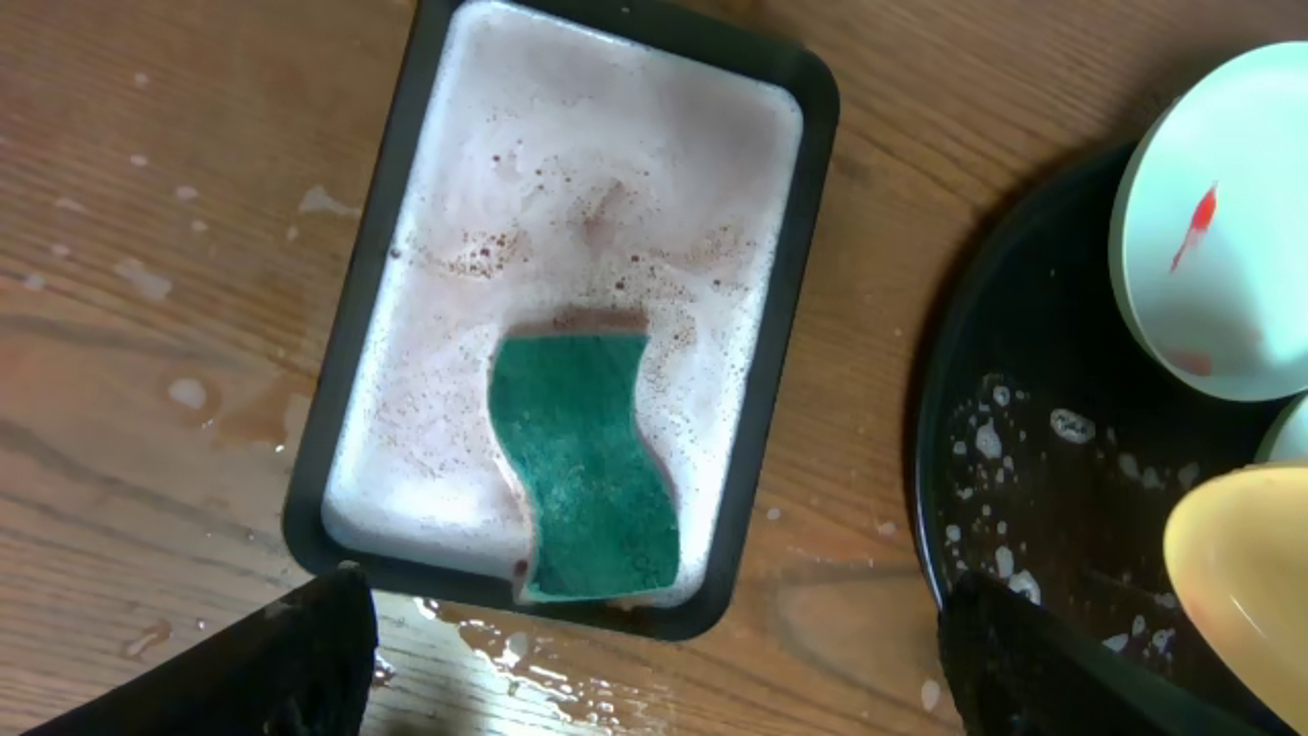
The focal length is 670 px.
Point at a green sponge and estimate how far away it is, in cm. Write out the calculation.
Location: (587, 465)
Edges: (560, 337), (607, 598)
Size in the image = sqrt((607 - 560)**2 + (598 - 337)**2) = 265 px
Actual size ~ 11.3 cm
Distance from the camera = focal length * actual size / size in the image = 670 * 11.3 / 265 = 28.6 cm
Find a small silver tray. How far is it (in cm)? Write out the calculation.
Location: (779, 324)
Edges: (353, 258), (786, 354)
Size in the image = sqrt((786 - 353)**2 + (354 - 258)**2) = 444 px
Actual size ~ 19.5 cm
Distance from the camera = focal length * actual size / size in the image = 670 * 19.5 / 444 = 29.4 cm
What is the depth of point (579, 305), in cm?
30.7
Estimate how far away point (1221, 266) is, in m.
0.358
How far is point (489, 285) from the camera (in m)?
0.300
